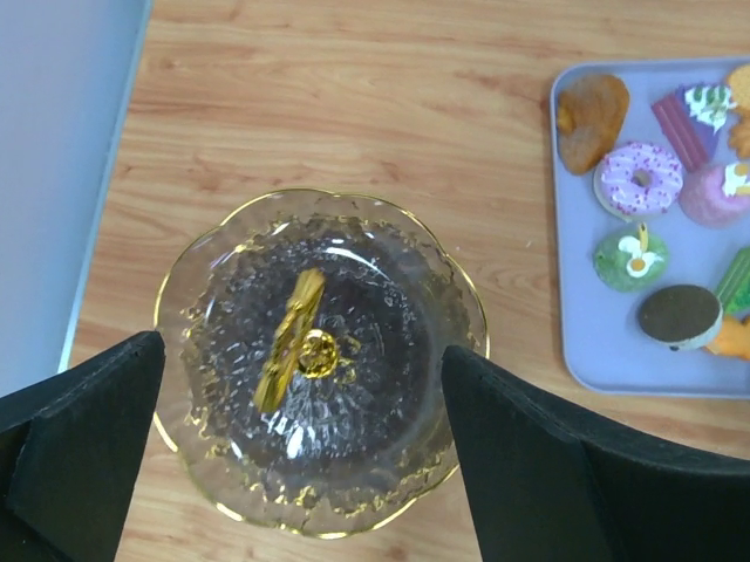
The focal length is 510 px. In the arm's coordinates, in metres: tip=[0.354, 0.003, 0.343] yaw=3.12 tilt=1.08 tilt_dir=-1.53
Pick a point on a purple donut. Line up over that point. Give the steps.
Purple donut: pixel (639, 179)
Going straight down, the gripper lands at: (347, 378)
Offset right in the picture ≈ 0.261 m
Offset up in the picture ≈ 0.178 m
Picture right, in the arm's axes = (cos(yaw), sin(yaw)) = (cos(3.12), sin(3.12)) = (-1.000, 0.022)
Picture up, in the arm's axes = (-sin(yaw), cos(yaw)) = (-0.022, -1.000)
Move = offset right * picture right + offset up * picture up = 0.261 * (-1.000, 0.022) + 0.178 * (-0.022, -1.000) = (-0.265, -0.172) m
Goal = tip + move = (0.354, 0.003) + (-0.265, -0.172) = (0.089, -0.169) m
Distance to move = sqrt((-0.265)^2 + (-0.172)^2) = 0.316 m
Lined up to begin with (within 0.02 m)? 0.316 >= 0.02, so no
